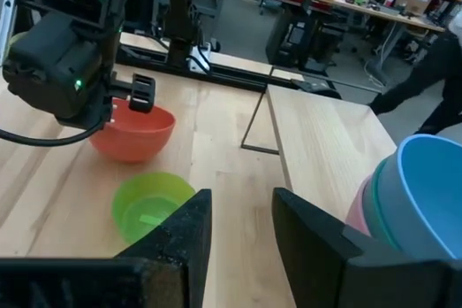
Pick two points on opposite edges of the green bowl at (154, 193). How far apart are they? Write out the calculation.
Real size ≈ 10.6 cm
Edge pixels: (116, 224), (175, 175)
Size in pixels = √((175 - 116)² + (224 - 175)²) = 77 px
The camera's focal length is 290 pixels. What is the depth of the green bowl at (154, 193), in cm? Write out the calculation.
Distance = focal length · real size / size in pixels = 290 · 10.6 / 77 = 39.9 cm
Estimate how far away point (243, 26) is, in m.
3.57
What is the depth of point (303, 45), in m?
2.83
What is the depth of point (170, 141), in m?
0.55
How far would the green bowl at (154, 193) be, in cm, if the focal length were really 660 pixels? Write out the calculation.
Distance = focal length · real size / size in pixels = 660 · 10.6 / 77 = 90.9 cm
